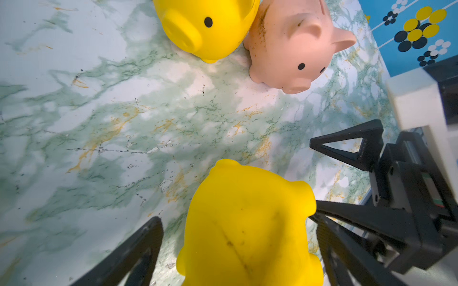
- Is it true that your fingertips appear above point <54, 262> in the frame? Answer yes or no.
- Yes.
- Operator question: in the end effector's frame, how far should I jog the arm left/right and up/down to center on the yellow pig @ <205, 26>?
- The gripper should go 2.7 cm to the left and 10.4 cm up.
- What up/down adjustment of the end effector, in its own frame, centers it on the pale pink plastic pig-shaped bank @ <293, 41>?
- It's 9.4 cm up in the gripper's frame.
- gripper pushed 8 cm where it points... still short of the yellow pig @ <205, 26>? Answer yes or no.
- yes
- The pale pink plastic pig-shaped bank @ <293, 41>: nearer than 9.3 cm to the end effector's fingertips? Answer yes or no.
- no
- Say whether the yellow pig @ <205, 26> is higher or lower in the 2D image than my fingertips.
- The yellow pig @ <205, 26> is higher in the 2D image.
